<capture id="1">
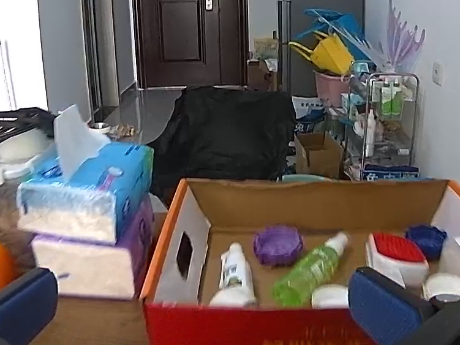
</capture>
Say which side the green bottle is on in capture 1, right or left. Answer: right
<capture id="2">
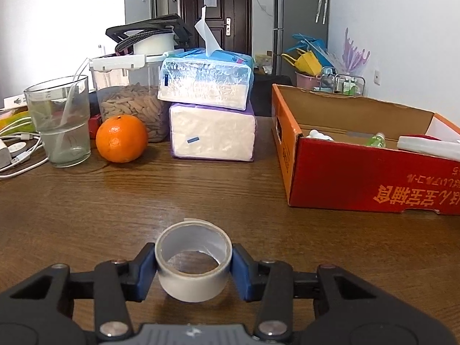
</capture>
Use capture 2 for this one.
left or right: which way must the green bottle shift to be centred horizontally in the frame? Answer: left
